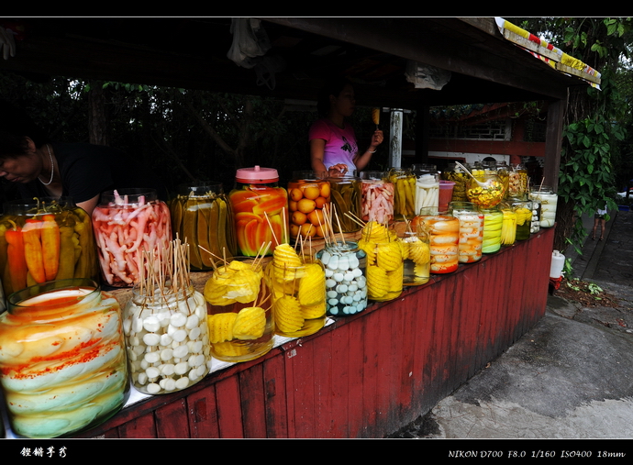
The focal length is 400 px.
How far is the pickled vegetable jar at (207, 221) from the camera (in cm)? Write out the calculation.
Endpoints: (203, 182), (203, 270)
True size ≈ 33.4 cm
Apparent size = 270 − 182 = 88 px
Distance from the camera = focal length × true size ÷ apparent size = 400 × 33.4 ÷ 88 = 151.8 cm
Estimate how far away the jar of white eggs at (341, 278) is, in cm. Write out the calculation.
Endpoints: (337, 242), (352, 314)
True size ≈ 30.5 cm
Apparent size = √((352 − 337)² + (314 − 242)²) = 74 px
Distance from the camera = focal length × true size ÷ apparent size = 400 × 30.5 ÷ 74 = 164.9 cm
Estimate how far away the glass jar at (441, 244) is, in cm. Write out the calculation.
Endpoints: (437, 207), (437, 274)
True size ≈ 38.0 cm
Apparent size = 274 − 207 = 67 px
Distance from the camera = focal length × true size ÷ apparent size = 400 × 38.0 ÷ 67 = 226.9 cm
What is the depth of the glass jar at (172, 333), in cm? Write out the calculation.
Endpoints: (166, 295), (166, 393)
True size ≈ 26.7 cm
Apparent size = 393 − 295 = 98 px
Distance from the camera = focal length × true size ÷ apparent size = 400 × 26.7 ÷ 98 = 109.0 cm
